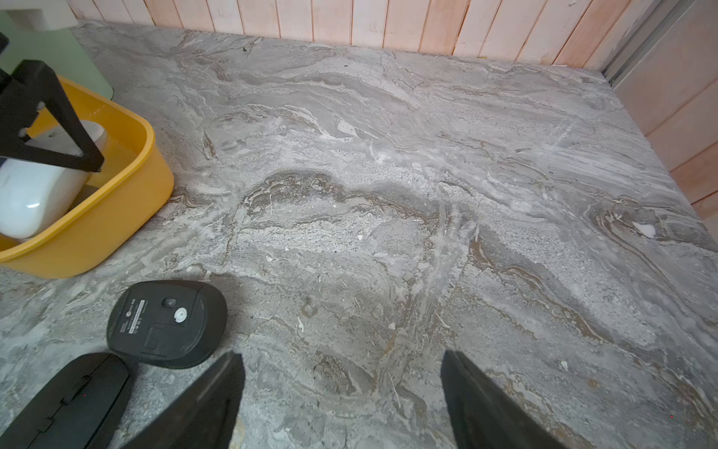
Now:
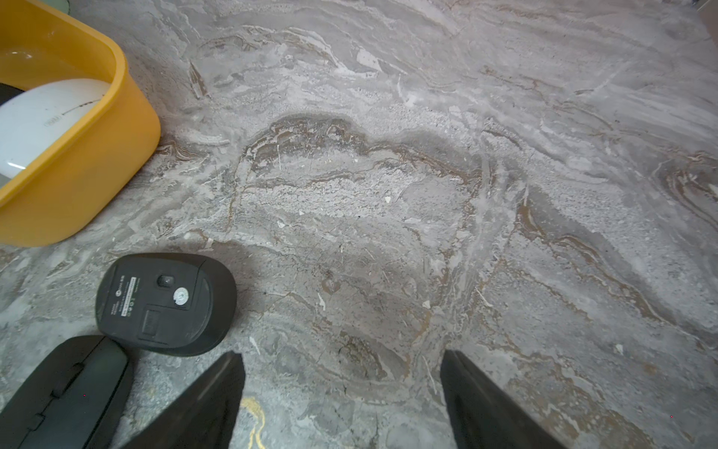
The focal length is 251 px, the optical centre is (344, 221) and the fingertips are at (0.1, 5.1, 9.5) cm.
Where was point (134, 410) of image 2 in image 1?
[127, 424]
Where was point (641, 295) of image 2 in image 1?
[580, 317]
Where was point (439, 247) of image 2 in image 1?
[403, 276]
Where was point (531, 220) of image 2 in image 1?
[482, 253]
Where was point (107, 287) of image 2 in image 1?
[119, 309]
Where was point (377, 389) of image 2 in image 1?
[347, 403]
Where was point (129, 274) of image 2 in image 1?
[139, 298]
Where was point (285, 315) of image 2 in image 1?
[268, 336]
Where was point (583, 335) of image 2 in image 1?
[531, 353]
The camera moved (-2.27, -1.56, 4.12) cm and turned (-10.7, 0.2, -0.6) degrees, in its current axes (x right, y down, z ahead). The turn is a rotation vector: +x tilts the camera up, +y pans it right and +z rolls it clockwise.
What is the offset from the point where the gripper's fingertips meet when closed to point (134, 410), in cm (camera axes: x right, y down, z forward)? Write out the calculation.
In image 1: (127, 424)
Lens distortion: small
Corrected for the turn = (127, 424) rotated by (10.7, -0.2, 0.6) degrees = (149, 354)
Shift in y = 354 - 410 = -56 px
Pixels from centre = 354 - 221 = 133 px
Depth = (focal length * move down - pixels from centre * move ahead) / shift = (251 * (-1.56) - 133 * 4.12) / (-56) = (-391.56 - 547.96) / (-56) = -939.52 / (-56) = 16.8 cm
Right of the camera: about -14.1 cm
Down from the camera: about 11.9 cm
From the fingertips = (right, down, depth) - fingertips = (-14.1, 11.9, 16.8) - (0.1, 5.1, 9.5) = (-14.2, 6.8, 7.3) cm
Between the fingers? no
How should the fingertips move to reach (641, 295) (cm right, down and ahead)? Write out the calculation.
In image 1: (580, 317)
Lens distortion: small
Corrected for the turn = (580, 317) rotated by (10.7, -0.2, 0.6) degrees = (566, 268)
Shift in x = 566 - 641 = -75 px
Pixels from centre = 566 - 344 = 222 px
Depth = (focal length * move right - pixels from centre * move ahead) / shift = (251 * (-2.27) - 222 * 4.12) / (-75) = (-569.77 - 914.64) / (-75) = -1484.41 / (-75) = 19.8 cm
Right of the camera: about 23.5 cm
Down from the camera: about 5.4 cm
From the fingertips = (right, down, depth) - fingertips = (23.5, 5.4, 19.8) - (0.1, 5.1, 9.5) = (23.4, 0.3, 10.3) cm
Between the fingers? no
